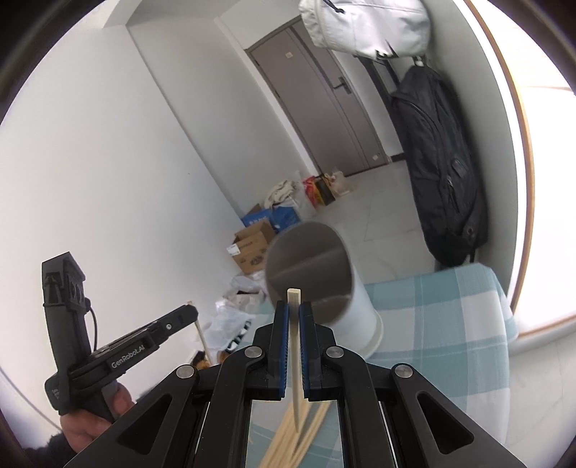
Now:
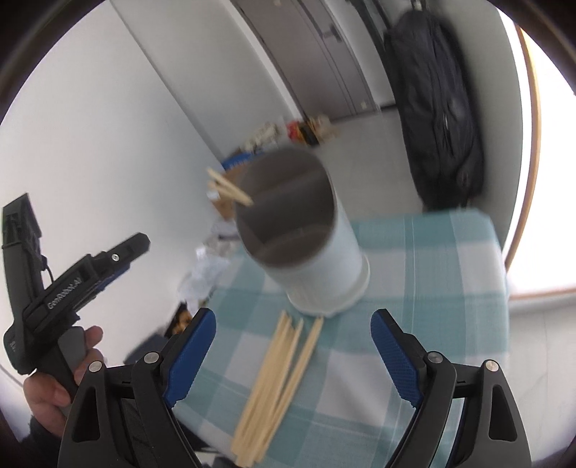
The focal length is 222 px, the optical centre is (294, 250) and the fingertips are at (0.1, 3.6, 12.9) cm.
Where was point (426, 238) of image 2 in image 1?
[433, 295]
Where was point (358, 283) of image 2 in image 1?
[373, 341]
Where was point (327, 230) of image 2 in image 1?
[346, 299]
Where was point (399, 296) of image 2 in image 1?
[408, 348]
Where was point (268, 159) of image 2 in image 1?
[293, 232]
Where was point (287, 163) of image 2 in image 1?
[311, 235]
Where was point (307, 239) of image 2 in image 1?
[329, 304]
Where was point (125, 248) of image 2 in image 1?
[176, 318]
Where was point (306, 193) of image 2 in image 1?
[327, 264]
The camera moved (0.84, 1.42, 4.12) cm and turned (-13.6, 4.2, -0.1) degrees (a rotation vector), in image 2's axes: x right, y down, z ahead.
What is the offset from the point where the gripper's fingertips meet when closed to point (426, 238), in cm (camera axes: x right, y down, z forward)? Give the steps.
In image 1: (433, 295)
Lens distortion: too large to triangulate
Estimated depth: about 26.8 cm
Right of the camera: about 18.2 cm
Down from the camera: about -1.6 cm
Offset = (right, down, depth) - fingertips = (18.2, -1.6, 26.8) - (0.1, 3.6, 12.9) = (18.1, -5.2, 13.9) cm
Between the fingers? no
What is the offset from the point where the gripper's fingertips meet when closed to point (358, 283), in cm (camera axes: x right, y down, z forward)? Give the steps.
In image 1: (373, 341)
Lens distortion: too large to triangulate
Estimated depth: about 25.3 cm
Right of the camera: about 7.6 cm
Down from the camera: about 4.0 cm
Offset = (right, down, depth) - fingertips = (7.6, 4.0, 25.3) - (0.1, 3.6, 12.9) = (7.5, 0.4, 12.4) cm
Between the fingers? no
